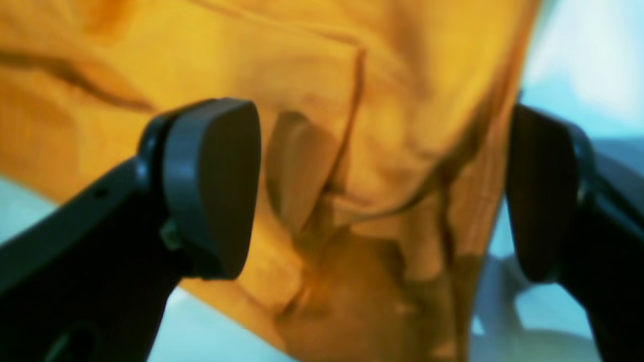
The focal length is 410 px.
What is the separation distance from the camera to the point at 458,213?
9.9cm

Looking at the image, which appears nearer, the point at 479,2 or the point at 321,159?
the point at 479,2

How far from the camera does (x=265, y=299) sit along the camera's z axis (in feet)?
0.477

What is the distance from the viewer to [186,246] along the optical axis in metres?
0.084

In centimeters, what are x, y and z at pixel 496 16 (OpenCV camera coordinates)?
(3.8, -3.6, 8.3)

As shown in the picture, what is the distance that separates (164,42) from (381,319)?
0.119 meters

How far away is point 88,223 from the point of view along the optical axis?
0.067 metres

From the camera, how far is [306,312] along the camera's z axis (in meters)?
0.134

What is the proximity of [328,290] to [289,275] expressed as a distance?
16 millimetres

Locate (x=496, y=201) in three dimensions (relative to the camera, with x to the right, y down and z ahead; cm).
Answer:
(4.1, 0.5, 9.2)

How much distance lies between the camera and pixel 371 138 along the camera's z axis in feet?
0.357

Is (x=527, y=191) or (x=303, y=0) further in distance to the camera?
(x=303, y=0)

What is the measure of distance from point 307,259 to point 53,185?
0.148 m

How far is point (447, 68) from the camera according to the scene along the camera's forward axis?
9.1 centimetres

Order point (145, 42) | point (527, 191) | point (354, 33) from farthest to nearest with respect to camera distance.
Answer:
point (145, 42) → point (354, 33) → point (527, 191)

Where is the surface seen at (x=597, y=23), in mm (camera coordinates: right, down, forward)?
(64, -37, 86)

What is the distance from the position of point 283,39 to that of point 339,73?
0.87 inches

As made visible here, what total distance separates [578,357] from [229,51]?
0.139 metres

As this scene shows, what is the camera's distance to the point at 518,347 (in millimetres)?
117

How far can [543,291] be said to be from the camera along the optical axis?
0.109 meters

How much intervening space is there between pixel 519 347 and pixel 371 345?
0.045 m

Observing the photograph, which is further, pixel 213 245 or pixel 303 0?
pixel 303 0

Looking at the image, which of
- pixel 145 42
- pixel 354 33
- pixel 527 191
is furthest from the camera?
pixel 145 42
